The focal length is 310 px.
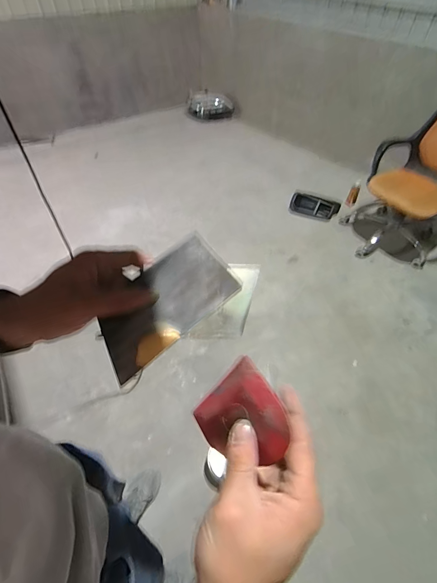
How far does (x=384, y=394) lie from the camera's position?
4.686ft

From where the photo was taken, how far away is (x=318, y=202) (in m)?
2.31

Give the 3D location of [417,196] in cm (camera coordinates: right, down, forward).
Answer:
(112.4, -53.9, 173.9)

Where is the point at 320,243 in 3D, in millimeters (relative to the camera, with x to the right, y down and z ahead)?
(699, -330, 2109)

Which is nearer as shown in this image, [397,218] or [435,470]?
[435,470]

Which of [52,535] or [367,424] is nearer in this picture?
[52,535]

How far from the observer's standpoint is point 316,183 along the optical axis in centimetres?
237.8

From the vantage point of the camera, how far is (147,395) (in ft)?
4.59

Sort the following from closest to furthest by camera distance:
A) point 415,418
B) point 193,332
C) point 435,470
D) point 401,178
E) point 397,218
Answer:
point 193,332, point 435,470, point 415,418, point 401,178, point 397,218

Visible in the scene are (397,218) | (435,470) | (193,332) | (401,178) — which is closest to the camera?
(193,332)

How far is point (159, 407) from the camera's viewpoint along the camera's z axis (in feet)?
4.46

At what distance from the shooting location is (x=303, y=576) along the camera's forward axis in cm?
110.2

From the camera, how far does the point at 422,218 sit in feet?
5.66

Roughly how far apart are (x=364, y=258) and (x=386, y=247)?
0.604ft

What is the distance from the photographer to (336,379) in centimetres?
148.9

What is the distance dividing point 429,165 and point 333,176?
62.3 cm

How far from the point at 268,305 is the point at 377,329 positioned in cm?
57.8

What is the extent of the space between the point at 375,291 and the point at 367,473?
97.4 cm

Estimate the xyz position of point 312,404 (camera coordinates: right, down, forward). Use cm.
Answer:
(44.3, 53.2, 144.5)

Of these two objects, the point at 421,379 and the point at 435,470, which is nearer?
the point at 435,470

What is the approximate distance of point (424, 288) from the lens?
1865 millimetres

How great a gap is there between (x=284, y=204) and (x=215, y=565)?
2.38 m

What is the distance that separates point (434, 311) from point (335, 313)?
0.61m
